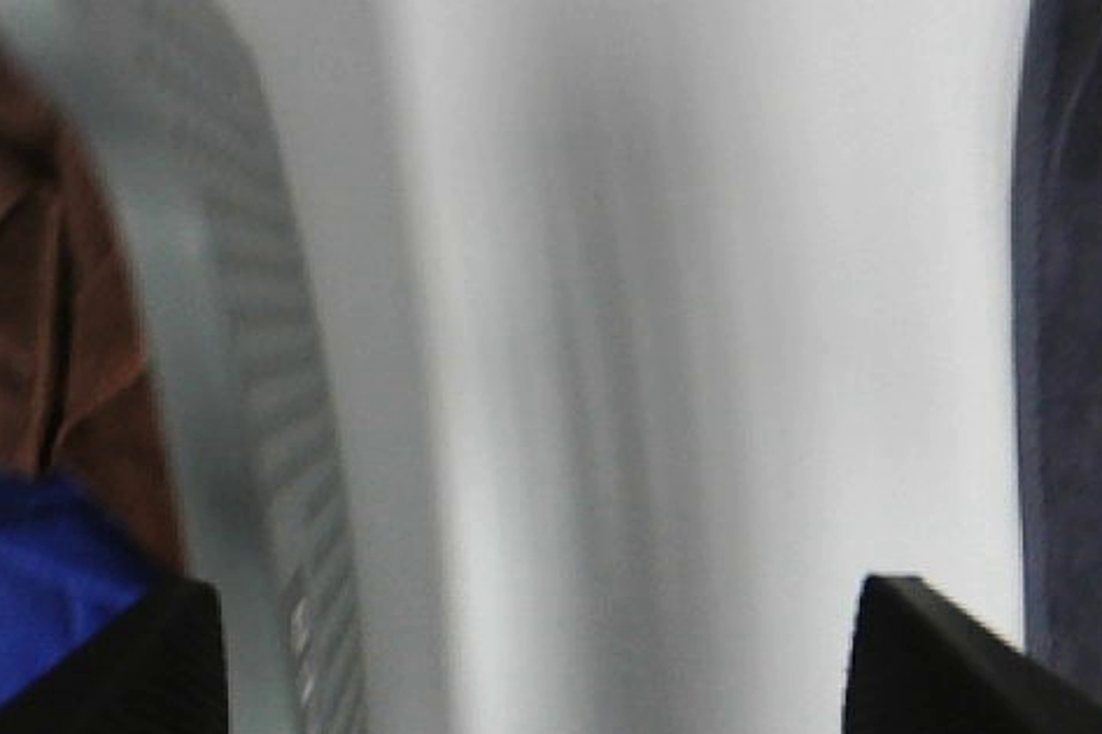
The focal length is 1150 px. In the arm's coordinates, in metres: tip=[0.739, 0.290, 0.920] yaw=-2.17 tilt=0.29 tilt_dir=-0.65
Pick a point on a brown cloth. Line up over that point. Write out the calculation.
Brown cloth: pixel (22, 346)
Where the gripper would land: (507, 427)
Gap right in the image ≈ -0.108 m
Gap up in the image ≈ 0.023 m
Image right, in the arm's axes = (cos(yaw), sin(yaw)) = (cos(-2.17), sin(-2.17)) = (-0.564, -0.826)
Image up, in the arm's axes = (-sin(yaw), cos(yaw)) = (0.826, -0.564)
Move = gap right × image right + gap up × image up = -0.108 × (-0.564, -0.826) + 0.023 × (0.826, -0.564) = (0.080, 0.076) m
New position = tip + move = (0.739, 0.290) + (0.080, 0.076) = (0.819, 0.366) m
Distance to move = √(0.080² + 0.076²) = 0.110 m
Lined up before moving (within 0.02 m)? 0.110 ≥ 0.02, so no
